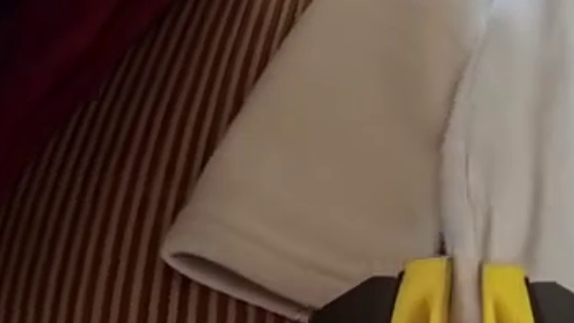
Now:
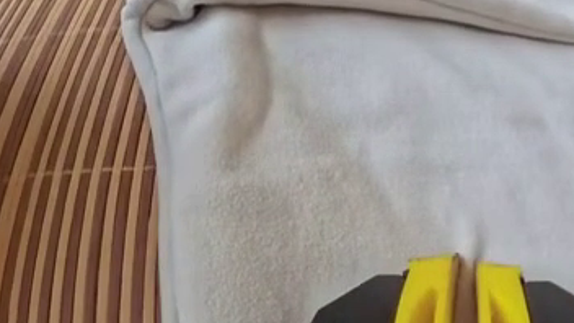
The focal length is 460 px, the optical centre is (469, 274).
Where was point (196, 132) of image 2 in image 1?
[556, 99]
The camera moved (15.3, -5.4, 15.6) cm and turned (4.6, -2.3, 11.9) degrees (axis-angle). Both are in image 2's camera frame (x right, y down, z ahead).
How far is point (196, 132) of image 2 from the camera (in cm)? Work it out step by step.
Match in image 1: (556, 99)
Lens distortion: too large to triangulate
Depth by eye ~ 15.4 cm
